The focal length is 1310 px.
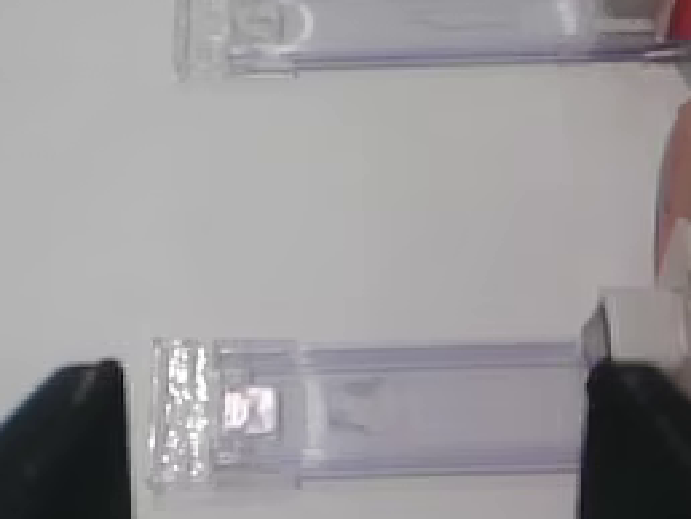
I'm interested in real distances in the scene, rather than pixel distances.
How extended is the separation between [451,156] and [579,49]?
0.051 m

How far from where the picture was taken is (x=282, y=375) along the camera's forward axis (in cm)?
33.1

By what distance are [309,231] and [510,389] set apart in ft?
0.223

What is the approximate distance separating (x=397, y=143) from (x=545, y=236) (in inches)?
1.95

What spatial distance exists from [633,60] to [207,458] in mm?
161

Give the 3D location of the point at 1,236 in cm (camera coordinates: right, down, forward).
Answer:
(-9.3, -0.6, 35.5)

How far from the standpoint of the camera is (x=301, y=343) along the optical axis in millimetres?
335

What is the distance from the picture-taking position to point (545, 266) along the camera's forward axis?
0.340 metres

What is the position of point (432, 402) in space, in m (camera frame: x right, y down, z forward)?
(0.021, 0.034, 0.326)

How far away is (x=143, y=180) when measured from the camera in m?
0.361

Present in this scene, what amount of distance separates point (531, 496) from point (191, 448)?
82 millimetres

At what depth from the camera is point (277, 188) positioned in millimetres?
357

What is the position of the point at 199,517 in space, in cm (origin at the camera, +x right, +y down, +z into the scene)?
(-3.4, 6.0, 31.9)

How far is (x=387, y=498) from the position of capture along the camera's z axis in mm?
317

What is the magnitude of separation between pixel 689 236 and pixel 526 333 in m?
0.061

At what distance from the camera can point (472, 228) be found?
1.139ft

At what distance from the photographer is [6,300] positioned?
34.7cm

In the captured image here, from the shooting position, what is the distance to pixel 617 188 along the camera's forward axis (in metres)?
0.350
